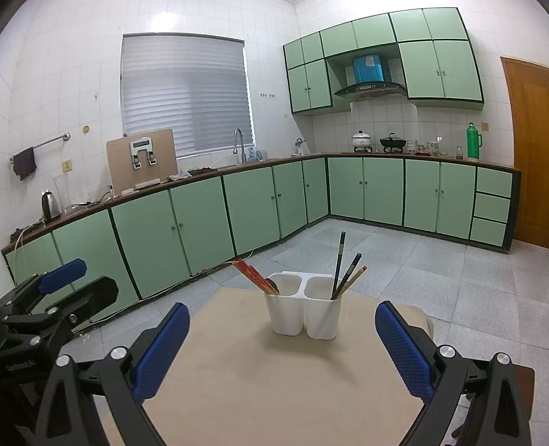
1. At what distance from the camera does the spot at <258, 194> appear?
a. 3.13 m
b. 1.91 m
b.
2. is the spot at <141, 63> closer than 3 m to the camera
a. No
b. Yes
b.
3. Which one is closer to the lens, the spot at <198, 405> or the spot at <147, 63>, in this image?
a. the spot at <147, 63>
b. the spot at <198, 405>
b.
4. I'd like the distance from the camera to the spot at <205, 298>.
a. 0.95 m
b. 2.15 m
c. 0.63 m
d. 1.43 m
d.
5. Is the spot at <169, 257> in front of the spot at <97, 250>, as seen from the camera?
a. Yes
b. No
b.
